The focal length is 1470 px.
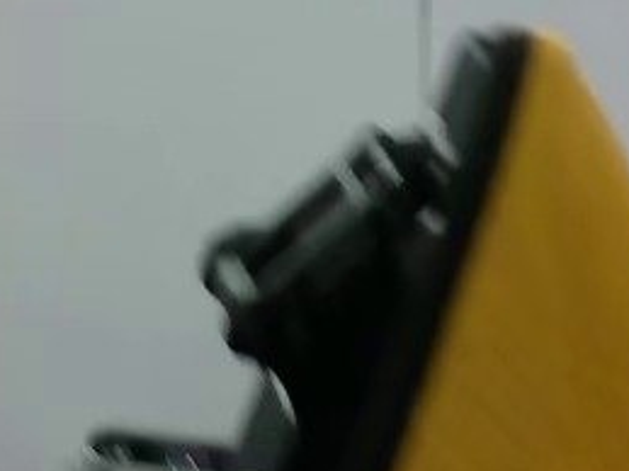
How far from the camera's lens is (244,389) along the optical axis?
77.2cm

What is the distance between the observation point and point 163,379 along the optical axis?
0.772 m

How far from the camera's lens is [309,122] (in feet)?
2.608

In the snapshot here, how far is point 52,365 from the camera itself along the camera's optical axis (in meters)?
0.771

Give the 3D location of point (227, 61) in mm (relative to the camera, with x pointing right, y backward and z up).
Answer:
(-47, -797, 94)

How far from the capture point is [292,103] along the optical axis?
0.796 metres

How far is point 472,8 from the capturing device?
2.650 ft

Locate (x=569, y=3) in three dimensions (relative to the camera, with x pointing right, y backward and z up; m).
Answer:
(0.139, -0.810, 0.126)

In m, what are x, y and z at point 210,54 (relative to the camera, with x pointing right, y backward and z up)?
(-0.056, -0.797, 0.098)

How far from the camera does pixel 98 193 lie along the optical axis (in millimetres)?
784

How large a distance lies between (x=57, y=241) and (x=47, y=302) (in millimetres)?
33

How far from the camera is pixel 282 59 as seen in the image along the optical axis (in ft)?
2.621

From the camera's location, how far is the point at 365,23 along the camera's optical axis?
0.804 metres

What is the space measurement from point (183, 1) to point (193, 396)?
21.4 cm
